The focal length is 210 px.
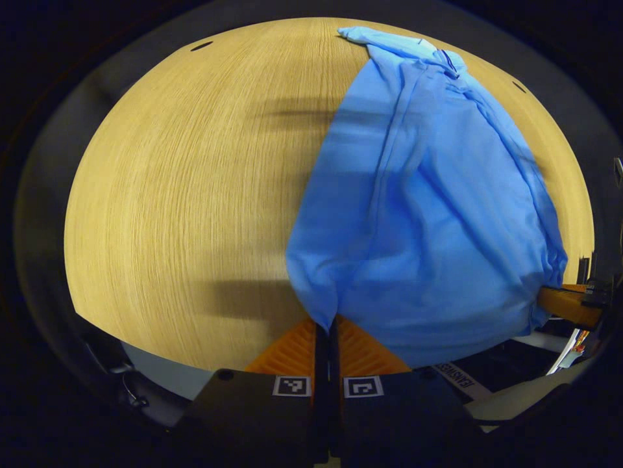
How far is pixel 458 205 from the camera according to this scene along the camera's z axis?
134mm

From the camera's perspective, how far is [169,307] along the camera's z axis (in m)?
0.141

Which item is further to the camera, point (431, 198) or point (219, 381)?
point (431, 198)

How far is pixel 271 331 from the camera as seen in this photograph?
0.460 ft

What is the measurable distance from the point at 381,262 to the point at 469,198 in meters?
0.101

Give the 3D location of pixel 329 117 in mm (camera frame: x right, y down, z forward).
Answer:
(14, -115, 154)

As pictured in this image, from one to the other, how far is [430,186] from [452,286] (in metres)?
0.092

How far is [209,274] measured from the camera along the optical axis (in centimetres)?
14.3

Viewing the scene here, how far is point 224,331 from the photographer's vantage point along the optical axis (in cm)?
14.0

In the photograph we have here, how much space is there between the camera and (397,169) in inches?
5.44

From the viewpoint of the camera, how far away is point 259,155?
0.150 metres

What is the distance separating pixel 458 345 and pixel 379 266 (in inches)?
4.85

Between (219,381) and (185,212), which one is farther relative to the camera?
(185,212)

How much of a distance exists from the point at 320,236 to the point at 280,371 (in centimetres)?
9.7

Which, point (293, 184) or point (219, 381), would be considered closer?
point (219, 381)

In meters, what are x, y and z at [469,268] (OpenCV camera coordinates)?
(0.132, 0.033, 0.135)

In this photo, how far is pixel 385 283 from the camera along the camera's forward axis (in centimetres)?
13.5
